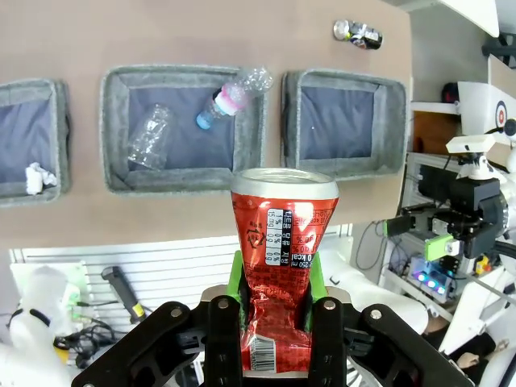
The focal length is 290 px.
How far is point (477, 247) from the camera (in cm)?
26.4
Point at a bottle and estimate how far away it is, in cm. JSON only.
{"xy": [251, 82], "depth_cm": 44.3}
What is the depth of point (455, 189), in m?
0.335
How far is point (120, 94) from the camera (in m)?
0.472
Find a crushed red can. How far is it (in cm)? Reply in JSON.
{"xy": [284, 207], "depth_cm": 10.9}
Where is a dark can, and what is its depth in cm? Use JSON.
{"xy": [364, 36], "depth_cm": 56.0}
